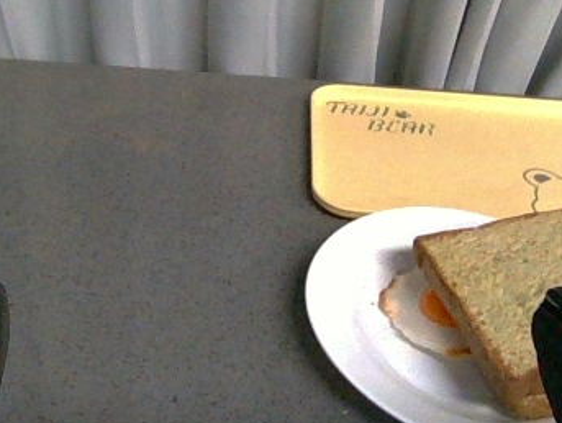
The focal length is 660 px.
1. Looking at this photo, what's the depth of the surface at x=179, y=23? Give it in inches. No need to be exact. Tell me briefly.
28 in, roughly.
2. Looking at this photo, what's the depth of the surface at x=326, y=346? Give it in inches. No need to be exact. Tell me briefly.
15 in, roughly.
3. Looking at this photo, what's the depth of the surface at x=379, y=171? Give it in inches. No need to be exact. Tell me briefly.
23 in, roughly.
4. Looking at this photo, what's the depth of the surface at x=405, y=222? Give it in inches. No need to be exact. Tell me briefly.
19 in, roughly.
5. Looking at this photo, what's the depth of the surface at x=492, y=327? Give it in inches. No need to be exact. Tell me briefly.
15 in, roughly.
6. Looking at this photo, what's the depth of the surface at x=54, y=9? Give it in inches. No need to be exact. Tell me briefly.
28 in, roughly.
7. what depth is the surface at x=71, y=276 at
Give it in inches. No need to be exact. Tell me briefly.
Maybe 18 in.
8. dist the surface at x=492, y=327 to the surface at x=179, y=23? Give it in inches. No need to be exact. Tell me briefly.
Somewhere around 20 in.
